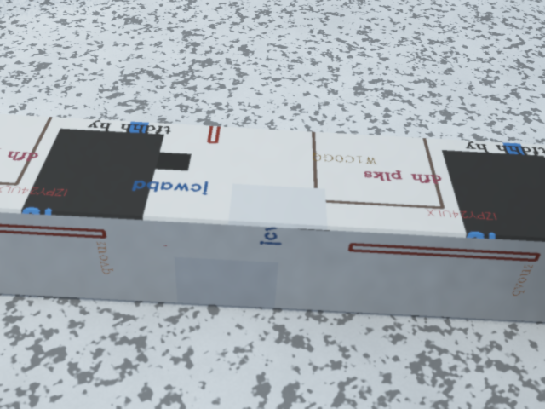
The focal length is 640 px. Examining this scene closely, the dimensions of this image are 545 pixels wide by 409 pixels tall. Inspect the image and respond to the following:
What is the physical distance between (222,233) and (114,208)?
0.097 ft

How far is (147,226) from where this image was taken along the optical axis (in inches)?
6.71

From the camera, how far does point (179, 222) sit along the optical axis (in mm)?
169

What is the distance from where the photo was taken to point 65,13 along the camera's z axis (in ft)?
1.091

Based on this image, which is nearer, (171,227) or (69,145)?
(171,227)

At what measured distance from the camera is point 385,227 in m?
0.171

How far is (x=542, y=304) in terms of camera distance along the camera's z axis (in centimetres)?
18.7

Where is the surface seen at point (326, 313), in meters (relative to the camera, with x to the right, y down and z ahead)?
(0.016, 0.033, 0.192)

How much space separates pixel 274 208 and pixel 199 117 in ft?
0.343

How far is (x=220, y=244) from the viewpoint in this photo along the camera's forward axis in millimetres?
174

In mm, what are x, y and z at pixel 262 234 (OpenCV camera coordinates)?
(-3, 8, 171)

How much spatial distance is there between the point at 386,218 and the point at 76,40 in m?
0.204

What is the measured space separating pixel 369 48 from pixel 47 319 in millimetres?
208

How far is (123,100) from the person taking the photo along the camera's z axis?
0.273m

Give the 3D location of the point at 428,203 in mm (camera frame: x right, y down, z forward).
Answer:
(44, 0, 179)

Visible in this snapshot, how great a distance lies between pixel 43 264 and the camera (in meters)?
0.181

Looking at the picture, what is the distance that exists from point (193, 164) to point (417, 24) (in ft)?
0.674

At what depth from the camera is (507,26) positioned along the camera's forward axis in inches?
13.68

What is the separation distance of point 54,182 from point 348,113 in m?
0.139
